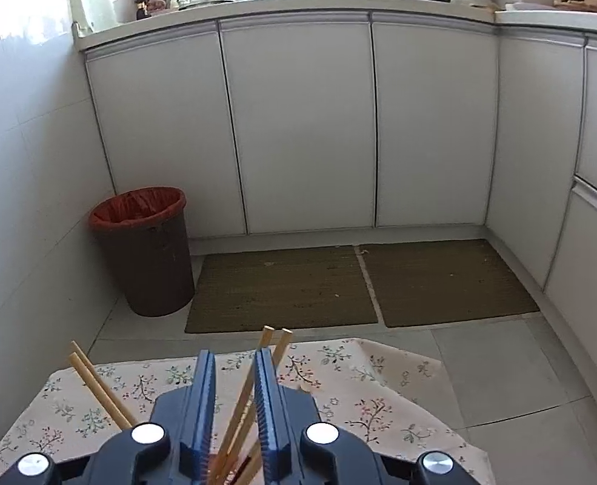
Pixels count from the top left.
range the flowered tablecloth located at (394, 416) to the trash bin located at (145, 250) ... 69.9 centimeters.
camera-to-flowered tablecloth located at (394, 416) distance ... 38.5 centimeters.
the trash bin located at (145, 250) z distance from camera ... 85.6 centimeters.
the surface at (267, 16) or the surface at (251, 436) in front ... The surface at (251, 436).
